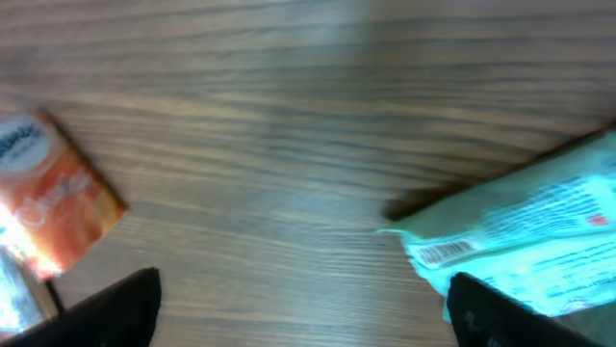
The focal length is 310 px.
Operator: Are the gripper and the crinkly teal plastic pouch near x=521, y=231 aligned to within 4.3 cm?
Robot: no
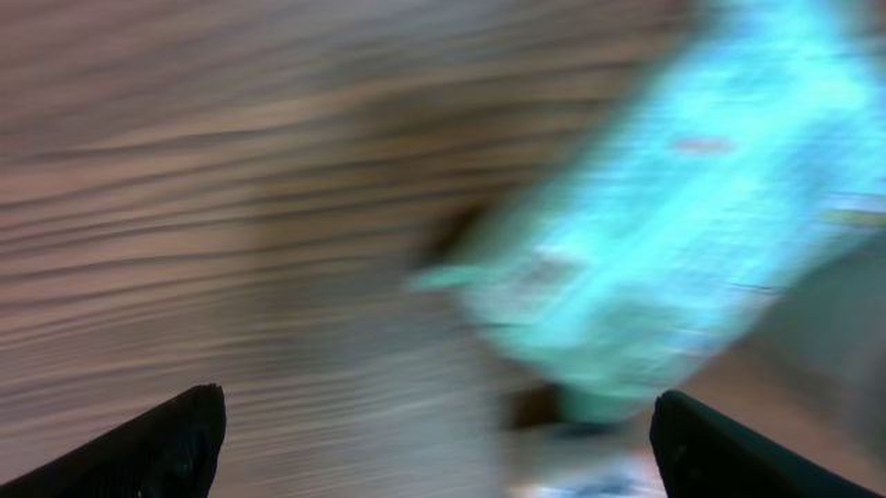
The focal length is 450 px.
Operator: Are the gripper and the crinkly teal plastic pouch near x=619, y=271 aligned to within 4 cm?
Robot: no
